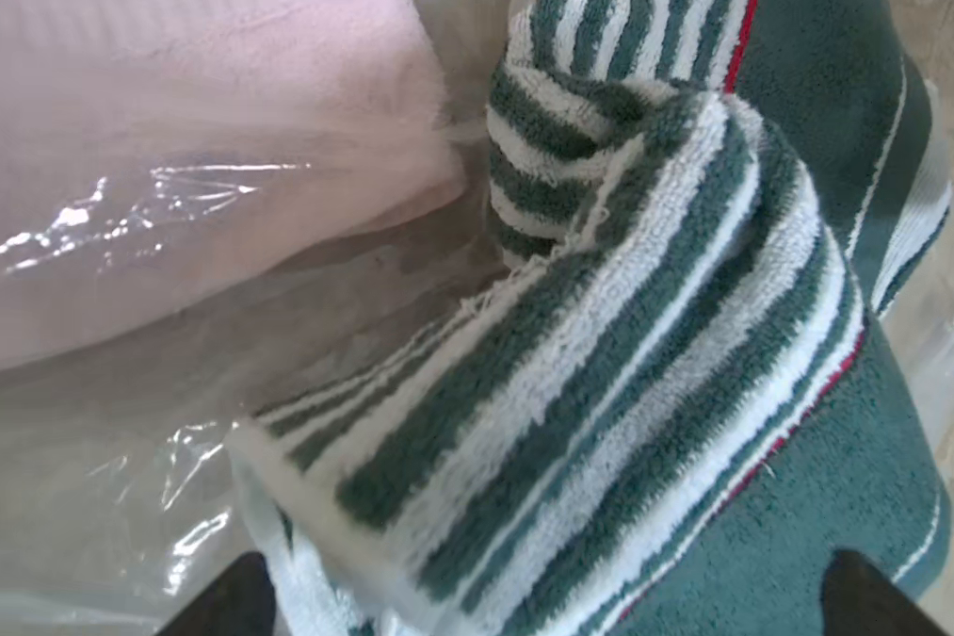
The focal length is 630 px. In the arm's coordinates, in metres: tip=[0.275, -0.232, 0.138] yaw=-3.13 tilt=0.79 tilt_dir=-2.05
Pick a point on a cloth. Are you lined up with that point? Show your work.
Cloth: pixel (510, 486)
Spot straight below the gripper: (494, 544)
Gap right in the picture: about 0.003 m
Gap up in the picture: about 0.009 m
Picture right, in the arm's axes = (cos(yaw), sin(yaw)) = (cos(-3.13), sin(-3.13)) = (-1.000, -0.012)
Picture up, in the arm's axes = (-sin(yaw), cos(yaw)) = (0.012, -1.000)
Move = gap right * picture right + gap up * picture up = 0.003 * (-1.000, -0.012) + 0.009 * (0.012, -1.000) = (-0.003, -0.009) m
Target = tip + move = (0.275, -0.232) + (-0.003, -0.009) = (0.272, -0.241) m
Distance to move = sqrt((-0.003)^2 + (-0.009)^2) = 0.009 m
Lined up (within 0.02 m)? 0.009 < 0.02, so yes
